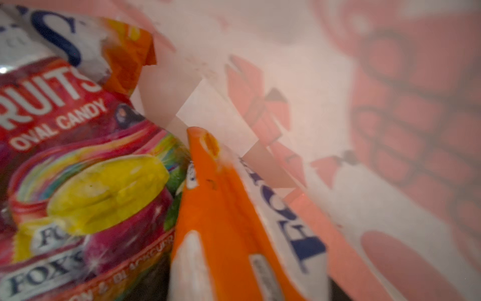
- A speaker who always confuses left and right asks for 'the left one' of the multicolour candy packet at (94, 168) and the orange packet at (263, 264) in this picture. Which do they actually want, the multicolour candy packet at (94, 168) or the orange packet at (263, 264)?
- the orange packet
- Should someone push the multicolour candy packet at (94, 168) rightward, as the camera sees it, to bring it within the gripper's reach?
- yes
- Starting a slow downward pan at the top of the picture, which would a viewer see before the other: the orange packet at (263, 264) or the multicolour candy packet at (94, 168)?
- the multicolour candy packet
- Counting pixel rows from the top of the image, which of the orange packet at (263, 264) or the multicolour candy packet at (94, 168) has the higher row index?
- the orange packet
